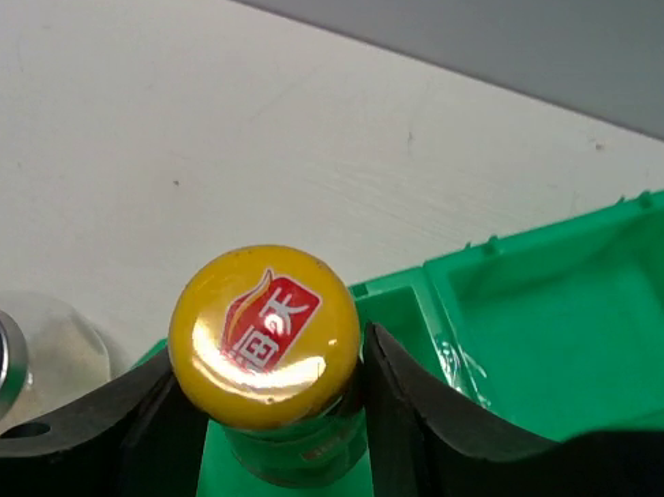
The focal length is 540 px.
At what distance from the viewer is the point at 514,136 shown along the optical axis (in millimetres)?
397

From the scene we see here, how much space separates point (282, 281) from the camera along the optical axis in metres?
0.092

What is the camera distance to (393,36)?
0.414 m

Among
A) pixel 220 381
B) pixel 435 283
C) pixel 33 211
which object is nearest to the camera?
pixel 220 381

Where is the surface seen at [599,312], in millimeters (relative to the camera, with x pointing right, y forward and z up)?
(172, 347, -42)

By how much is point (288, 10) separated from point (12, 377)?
338 mm

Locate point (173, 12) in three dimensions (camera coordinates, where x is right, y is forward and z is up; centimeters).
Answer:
(-13.2, 44.7, 19.6)

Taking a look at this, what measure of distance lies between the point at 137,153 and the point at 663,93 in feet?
1.204

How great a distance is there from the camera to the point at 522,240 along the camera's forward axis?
0.285 meters

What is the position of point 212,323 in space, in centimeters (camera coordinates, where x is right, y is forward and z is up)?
(-2.0, 9.0, -1.3)

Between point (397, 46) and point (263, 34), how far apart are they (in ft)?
0.353

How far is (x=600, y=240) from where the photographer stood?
0.308 metres

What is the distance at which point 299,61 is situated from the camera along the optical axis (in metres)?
0.425

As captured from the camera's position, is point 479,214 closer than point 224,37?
Yes

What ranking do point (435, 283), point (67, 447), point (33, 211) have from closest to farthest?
point (67, 447) < point (435, 283) < point (33, 211)

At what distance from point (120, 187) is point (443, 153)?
237 mm

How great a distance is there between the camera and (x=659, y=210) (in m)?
0.291

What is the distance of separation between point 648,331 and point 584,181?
110 millimetres

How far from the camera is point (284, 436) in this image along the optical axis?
101mm

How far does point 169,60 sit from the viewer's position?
0.430m

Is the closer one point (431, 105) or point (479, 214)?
point (479, 214)

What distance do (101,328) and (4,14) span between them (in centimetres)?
30.2

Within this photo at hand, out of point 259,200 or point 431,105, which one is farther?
point 431,105
